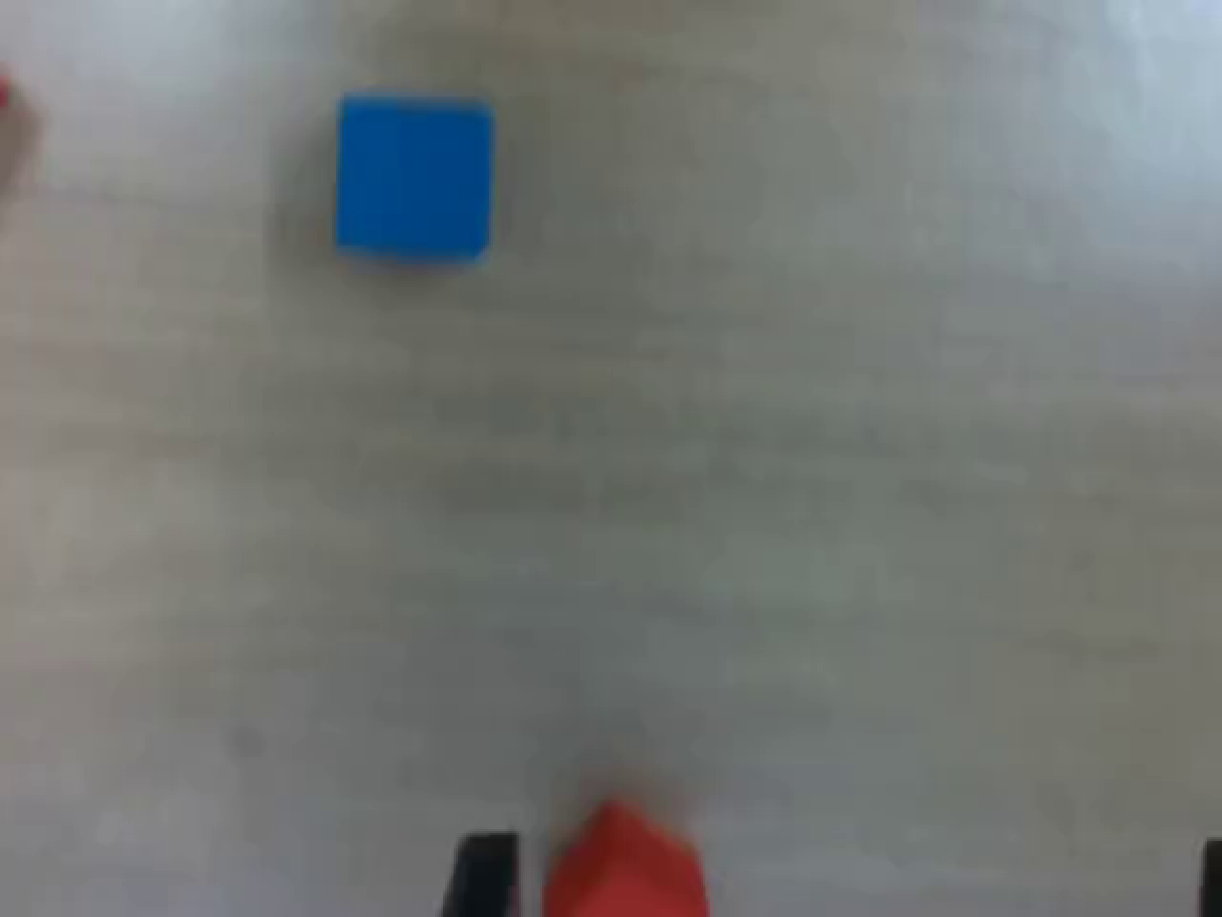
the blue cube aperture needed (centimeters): 2.6
